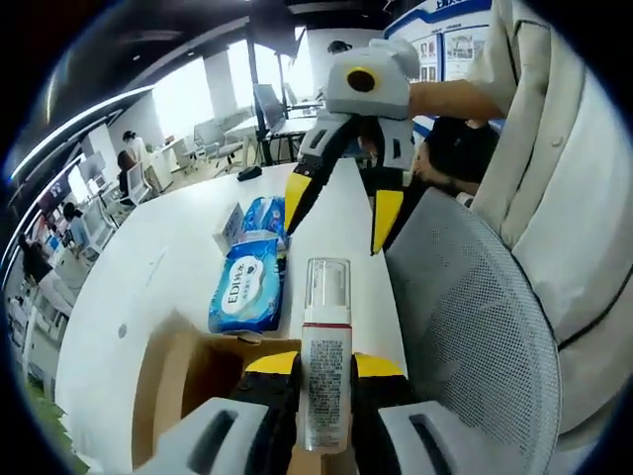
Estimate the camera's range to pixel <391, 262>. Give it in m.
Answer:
0.376 metres
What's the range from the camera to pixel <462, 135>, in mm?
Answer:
780 millimetres
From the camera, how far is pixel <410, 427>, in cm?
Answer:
4.4 centimetres
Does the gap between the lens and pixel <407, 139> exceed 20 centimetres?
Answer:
no
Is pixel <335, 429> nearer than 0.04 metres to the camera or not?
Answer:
no
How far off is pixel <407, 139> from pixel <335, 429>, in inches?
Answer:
8.5 inches
